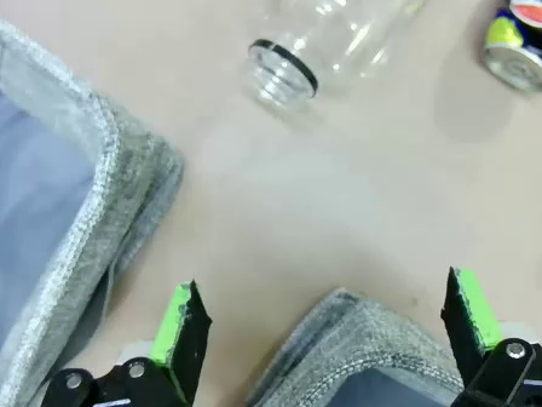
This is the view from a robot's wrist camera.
Operator: How far is the point at column 242, row 19 from me, looking through this camera? [millimetres] Number only.
Robot: 257
Operator: Need to know if the point at column 146, row 210 is further from the camera than the point at column 526, row 354. Reply YES or NO.
Robot: YES.
Operator: Which object has the greater depth, the point at column 52, row 158 or the point at column 52, row 336?
Robot: point at column 52, row 158
Operator: Looking at this photo, what's the depth of the point at column 471, row 162? [millimetres] Number only.
Robot: 258
